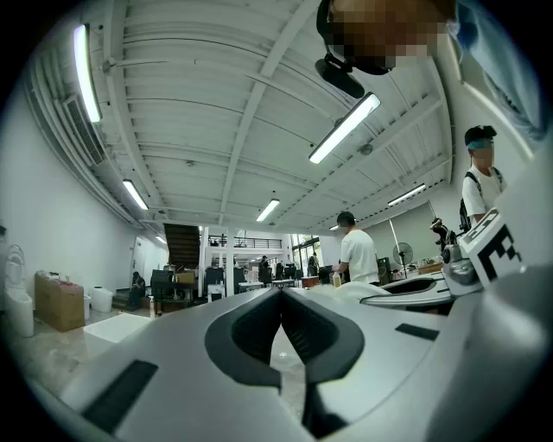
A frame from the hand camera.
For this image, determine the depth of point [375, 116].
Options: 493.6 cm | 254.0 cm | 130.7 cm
130.7 cm
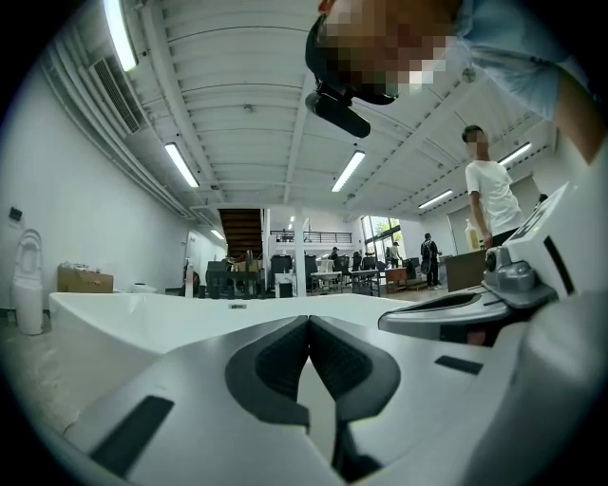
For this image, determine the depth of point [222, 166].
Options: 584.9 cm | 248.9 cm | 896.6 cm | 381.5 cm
248.9 cm
